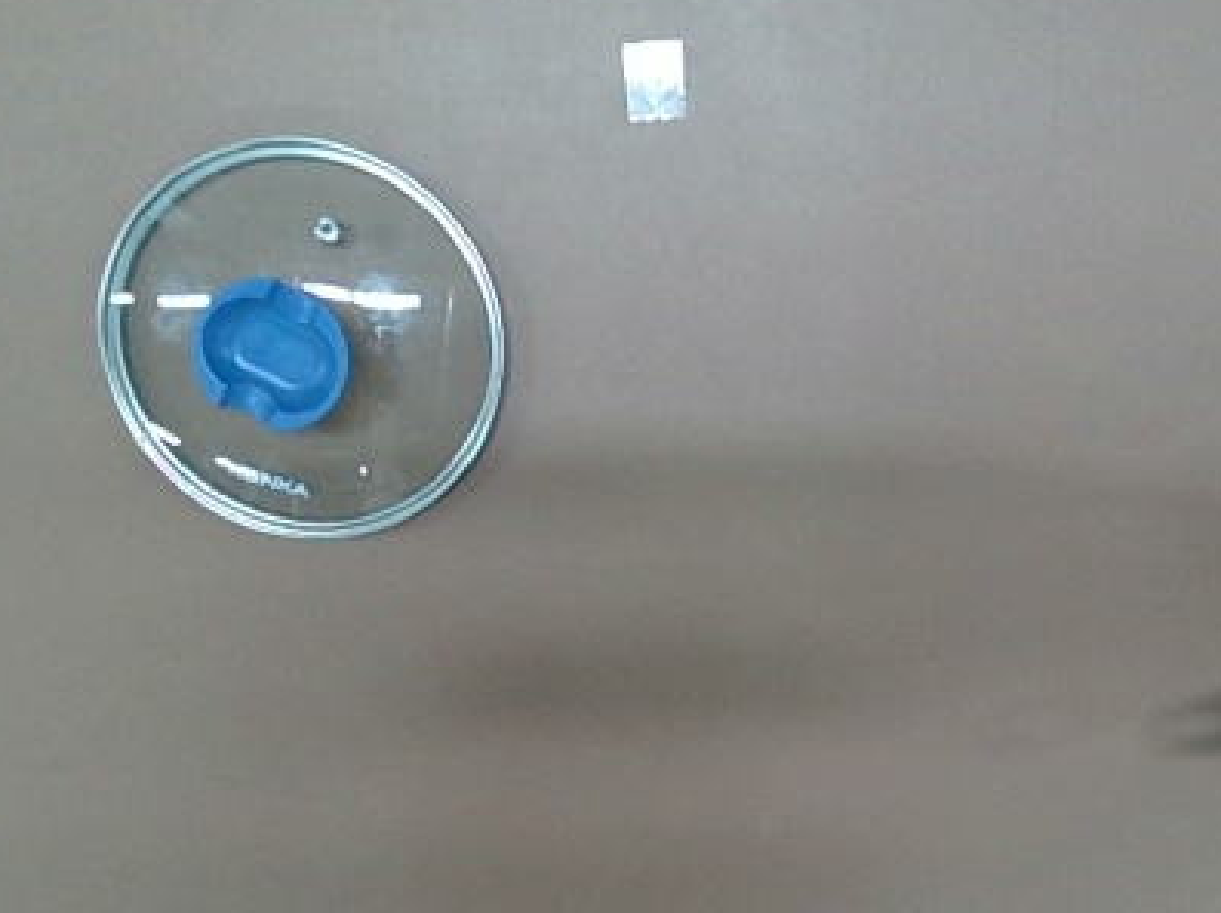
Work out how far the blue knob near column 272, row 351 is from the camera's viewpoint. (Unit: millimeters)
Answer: 464 millimeters
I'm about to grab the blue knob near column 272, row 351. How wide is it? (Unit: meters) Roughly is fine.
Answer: 0.06 meters
